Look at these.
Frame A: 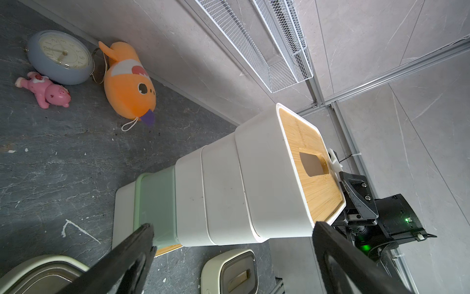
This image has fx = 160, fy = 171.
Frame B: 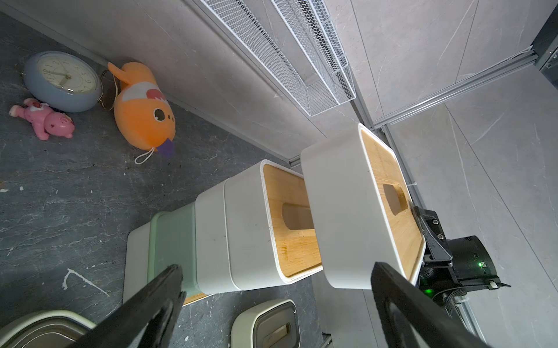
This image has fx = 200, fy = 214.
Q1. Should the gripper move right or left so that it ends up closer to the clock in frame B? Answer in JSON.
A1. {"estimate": "left"}

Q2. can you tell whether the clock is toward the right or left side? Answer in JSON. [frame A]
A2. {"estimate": "left"}

